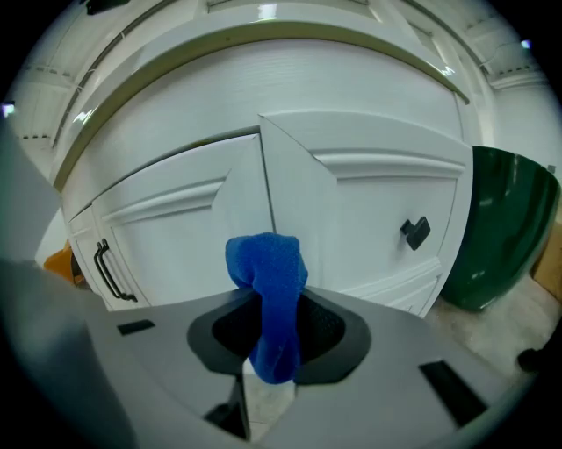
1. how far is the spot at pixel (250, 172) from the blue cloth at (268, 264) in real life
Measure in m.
about 0.069 m
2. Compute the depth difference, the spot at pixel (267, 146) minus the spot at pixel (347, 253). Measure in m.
about -0.040 m
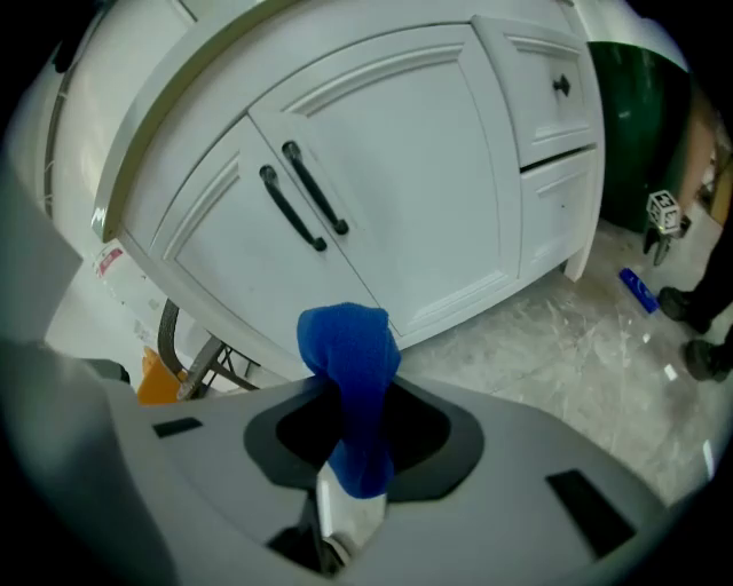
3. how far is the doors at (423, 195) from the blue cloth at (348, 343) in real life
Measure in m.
about 0.207 m
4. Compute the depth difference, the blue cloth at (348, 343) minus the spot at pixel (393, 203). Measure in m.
about -0.123 m
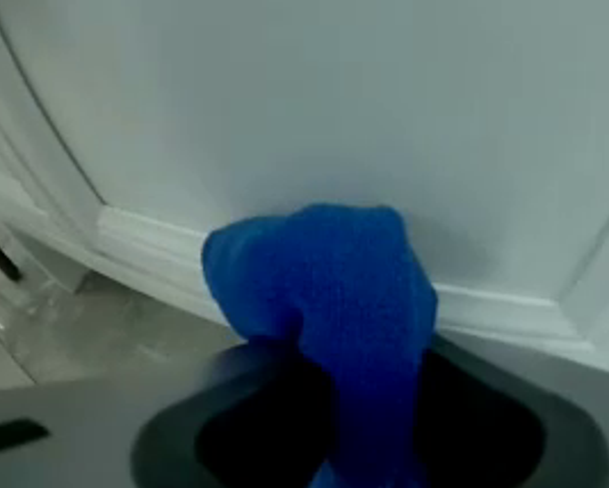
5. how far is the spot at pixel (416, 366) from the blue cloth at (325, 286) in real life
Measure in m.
about 0.031 m
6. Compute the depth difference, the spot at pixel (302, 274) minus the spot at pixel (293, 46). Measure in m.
about 0.035 m
